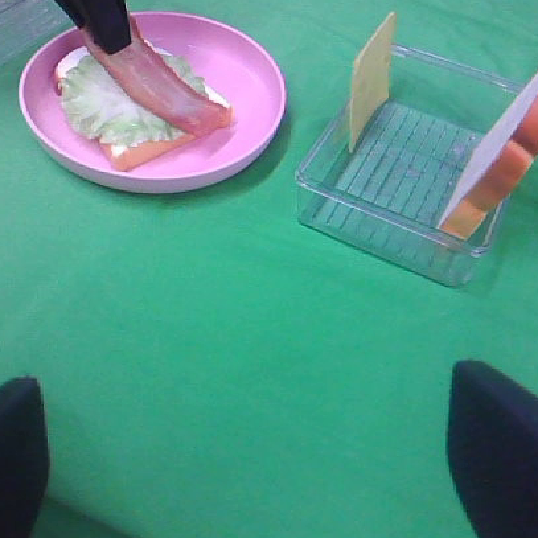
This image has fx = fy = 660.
**If the thin yellow cheese slice near (372,69) were mistakenly moved to exactly where the bread slice near (124,157) is, would it shift to the right or left?**
left

**With y measured downward from the top of the image, whose center has the lower y number, the thin yellow cheese slice near (372,69) or the bread slice near (124,157)?**
the thin yellow cheese slice

**The gripper is over the bread slice near (124,157) and must go to the thin yellow cheese slice near (372,69). Which way across the image should it move, left or right?**
right

